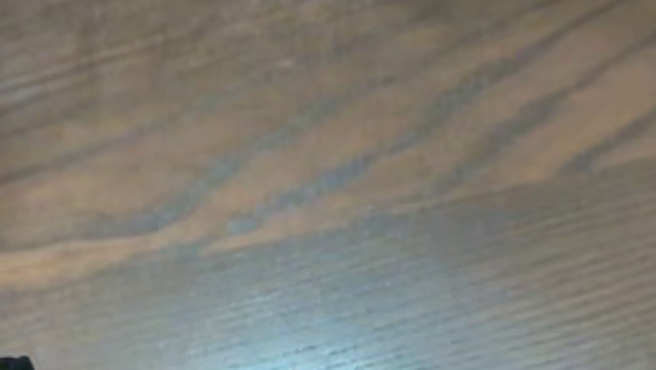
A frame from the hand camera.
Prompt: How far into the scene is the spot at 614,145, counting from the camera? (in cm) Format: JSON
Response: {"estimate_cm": 23.0}

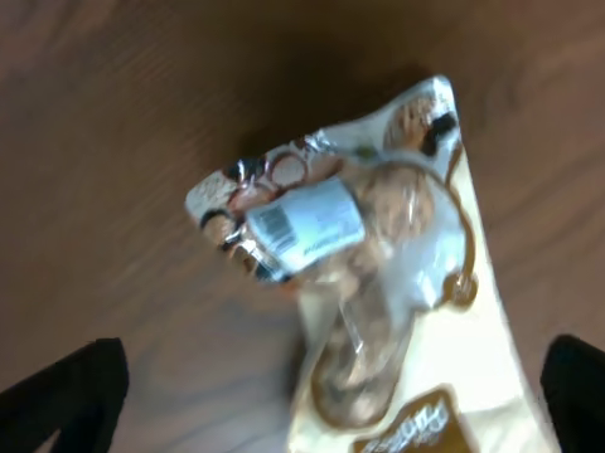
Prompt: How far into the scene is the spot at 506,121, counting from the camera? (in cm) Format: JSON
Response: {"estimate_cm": 23.6}

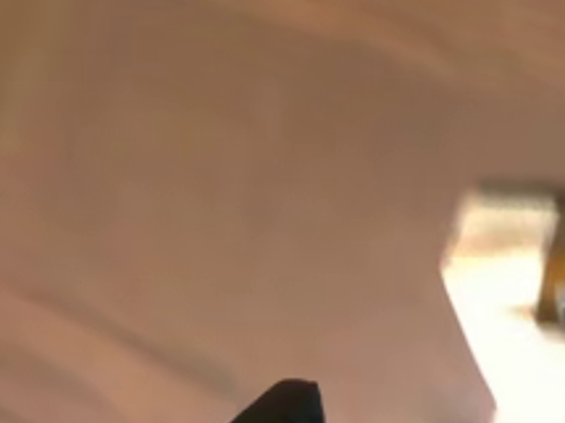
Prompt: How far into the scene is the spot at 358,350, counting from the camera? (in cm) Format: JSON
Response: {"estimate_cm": 43.0}

